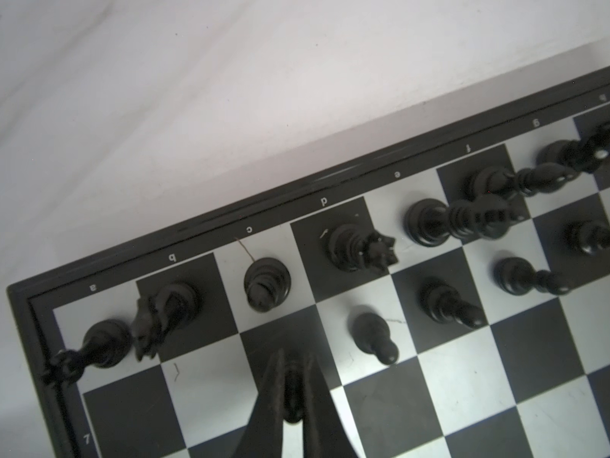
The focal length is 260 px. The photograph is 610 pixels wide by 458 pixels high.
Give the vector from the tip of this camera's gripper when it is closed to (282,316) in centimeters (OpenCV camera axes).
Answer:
(-0.5, -1.3, 1.9)

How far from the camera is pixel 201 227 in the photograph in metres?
0.110

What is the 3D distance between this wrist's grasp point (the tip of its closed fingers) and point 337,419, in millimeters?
33

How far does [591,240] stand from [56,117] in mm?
263

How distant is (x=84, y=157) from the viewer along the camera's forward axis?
12.7cm

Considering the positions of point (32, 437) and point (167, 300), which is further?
point (32, 437)

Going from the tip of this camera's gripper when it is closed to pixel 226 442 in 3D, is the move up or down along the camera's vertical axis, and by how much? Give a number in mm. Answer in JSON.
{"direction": "down", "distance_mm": 37}

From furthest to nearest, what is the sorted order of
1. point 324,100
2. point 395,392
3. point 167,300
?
1. point 324,100
2. point 395,392
3. point 167,300

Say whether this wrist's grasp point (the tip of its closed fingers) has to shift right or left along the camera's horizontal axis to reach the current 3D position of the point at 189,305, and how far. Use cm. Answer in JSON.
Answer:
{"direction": "left", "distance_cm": 4.3}

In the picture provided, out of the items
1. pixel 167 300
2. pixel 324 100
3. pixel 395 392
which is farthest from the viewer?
pixel 324 100

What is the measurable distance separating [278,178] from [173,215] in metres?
0.058

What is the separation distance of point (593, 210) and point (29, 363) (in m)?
0.260

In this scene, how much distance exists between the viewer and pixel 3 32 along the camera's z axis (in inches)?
4.92

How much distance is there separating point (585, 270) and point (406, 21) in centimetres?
14.6

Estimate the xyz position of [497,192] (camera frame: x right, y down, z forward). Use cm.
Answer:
(8.0, -1.4, 11.0)

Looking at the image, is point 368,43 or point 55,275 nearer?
point 55,275

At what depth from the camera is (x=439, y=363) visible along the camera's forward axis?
119mm

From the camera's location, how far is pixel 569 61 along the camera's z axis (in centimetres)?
14.9

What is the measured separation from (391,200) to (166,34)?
142 millimetres

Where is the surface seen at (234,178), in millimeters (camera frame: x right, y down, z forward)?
(-37, -25, 133)

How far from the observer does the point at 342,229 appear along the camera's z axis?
10.9cm

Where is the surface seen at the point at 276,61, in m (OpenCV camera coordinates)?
(-0.016, -0.084, 0.136)

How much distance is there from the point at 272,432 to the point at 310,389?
17 mm

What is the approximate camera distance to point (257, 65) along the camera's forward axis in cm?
13.5

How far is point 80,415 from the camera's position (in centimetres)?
10.7

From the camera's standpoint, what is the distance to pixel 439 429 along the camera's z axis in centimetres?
11.9

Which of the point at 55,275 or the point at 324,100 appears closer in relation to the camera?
the point at 55,275
